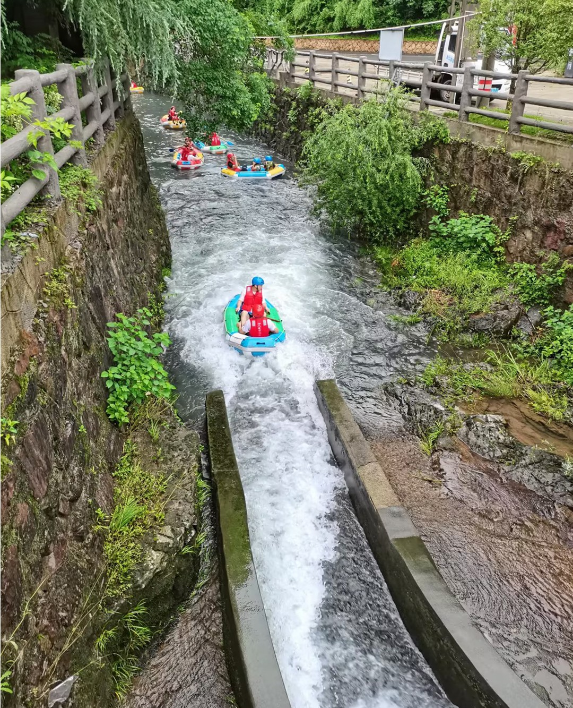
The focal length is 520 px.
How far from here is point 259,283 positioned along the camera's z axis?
339 inches

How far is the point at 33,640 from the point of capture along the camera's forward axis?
3.22 m

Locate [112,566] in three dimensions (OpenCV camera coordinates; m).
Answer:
(-1.48, 1.82, 4.41)

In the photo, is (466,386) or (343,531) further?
(466,386)

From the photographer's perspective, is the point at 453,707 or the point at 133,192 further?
the point at 133,192

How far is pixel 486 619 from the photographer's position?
4.84 m

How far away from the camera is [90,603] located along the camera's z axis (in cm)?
399

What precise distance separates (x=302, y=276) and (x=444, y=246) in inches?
120

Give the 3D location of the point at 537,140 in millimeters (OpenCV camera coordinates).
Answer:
(4298, -3649, 8852)

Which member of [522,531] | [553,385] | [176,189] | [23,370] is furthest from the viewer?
[176,189]

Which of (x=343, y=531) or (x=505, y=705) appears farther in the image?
(x=343, y=531)

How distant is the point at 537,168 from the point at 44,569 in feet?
30.2

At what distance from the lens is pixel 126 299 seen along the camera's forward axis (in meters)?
7.26

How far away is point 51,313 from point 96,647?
264 centimetres

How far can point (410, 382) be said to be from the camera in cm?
799

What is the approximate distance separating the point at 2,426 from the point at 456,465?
5.23 m

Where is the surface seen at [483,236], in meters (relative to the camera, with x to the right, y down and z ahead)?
(3.78, -2.25, 9.93)

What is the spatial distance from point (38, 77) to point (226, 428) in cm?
419

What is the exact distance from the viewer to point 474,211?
10438 mm

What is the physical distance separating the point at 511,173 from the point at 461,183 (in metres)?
1.36

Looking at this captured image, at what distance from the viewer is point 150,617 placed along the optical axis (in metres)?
4.57

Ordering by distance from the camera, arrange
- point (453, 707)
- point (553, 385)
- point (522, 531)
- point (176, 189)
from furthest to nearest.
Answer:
point (176, 189) → point (553, 385) → point (522, 531) → point (453, 707)

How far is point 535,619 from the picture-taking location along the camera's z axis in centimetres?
484
